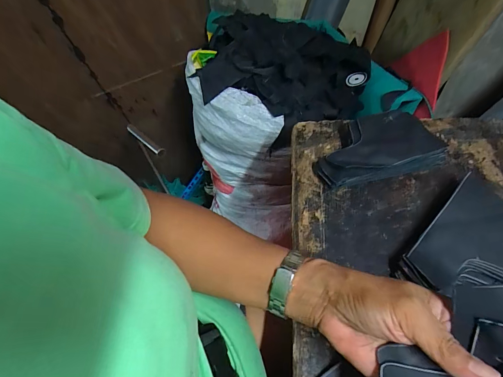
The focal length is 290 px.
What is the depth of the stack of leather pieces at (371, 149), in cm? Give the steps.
Endpoints: (313, 171), (445, 143)
Actual size: about 16.6 cm
Size in the image = sqrt((445 - 313)^2 + (171 - 143)^2) = 135 px
Distance = focal length * actual size / size in the image = 290 * 16.6 / 135 = 35.7 cm
